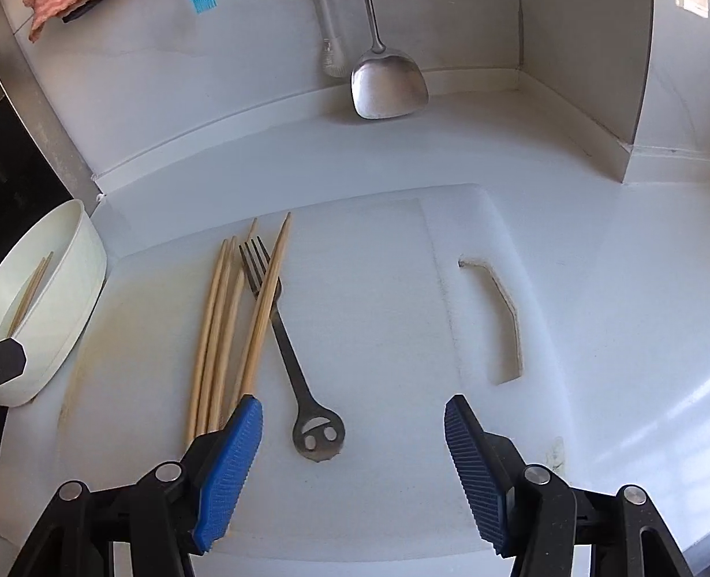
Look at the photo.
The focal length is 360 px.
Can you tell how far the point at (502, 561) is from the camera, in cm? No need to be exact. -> Depth: 12 cm.
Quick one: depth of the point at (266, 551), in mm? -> I'd estimate 143 mm.
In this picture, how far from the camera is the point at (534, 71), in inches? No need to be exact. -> It's roughly 16 in from the lens.
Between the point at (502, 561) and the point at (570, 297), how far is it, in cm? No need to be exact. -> approx 17 cm
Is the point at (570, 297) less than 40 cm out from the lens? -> yes
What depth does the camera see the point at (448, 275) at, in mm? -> Estimated at 236 mm.
